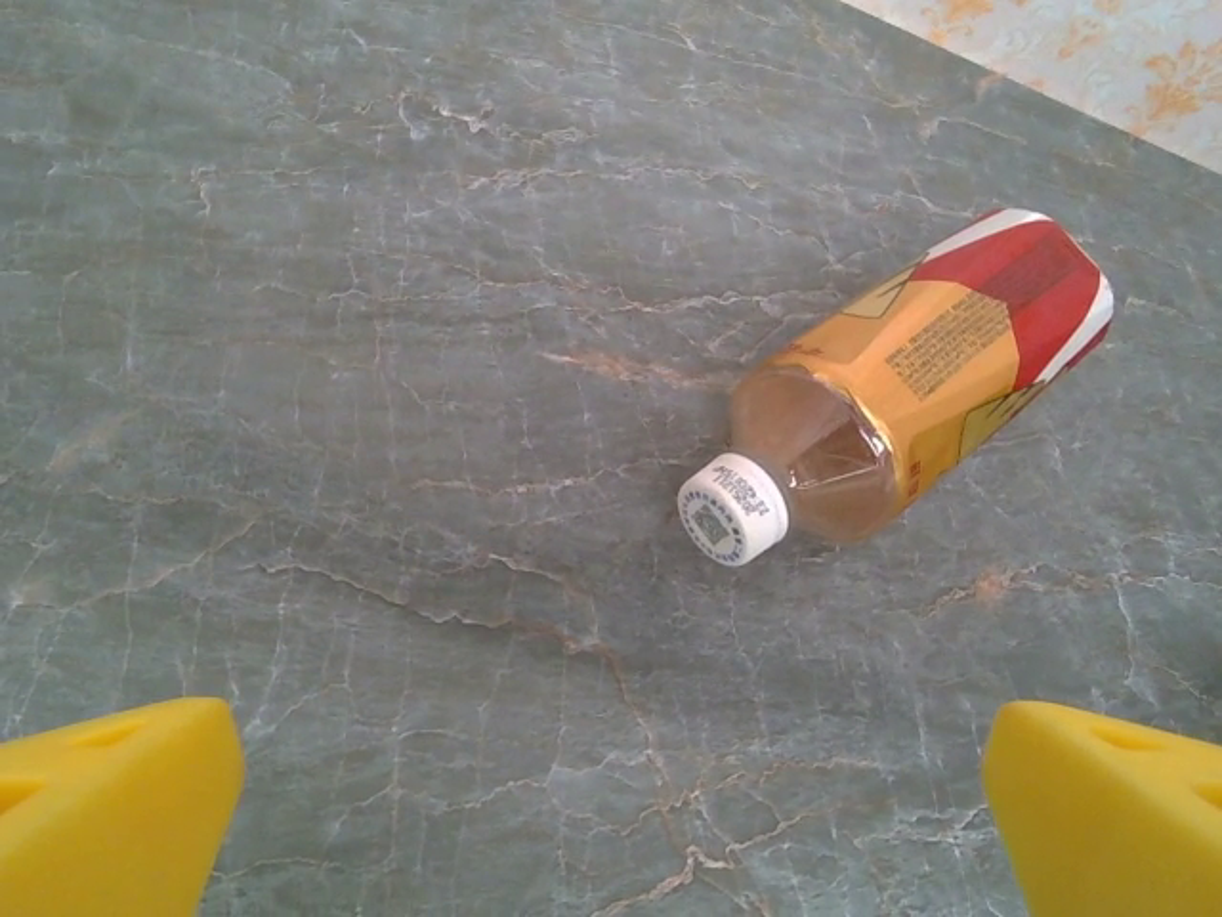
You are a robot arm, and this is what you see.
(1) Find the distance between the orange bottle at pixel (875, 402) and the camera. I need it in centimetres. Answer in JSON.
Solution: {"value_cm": 21.6}
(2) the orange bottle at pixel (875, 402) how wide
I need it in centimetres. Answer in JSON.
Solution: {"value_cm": 5.9}
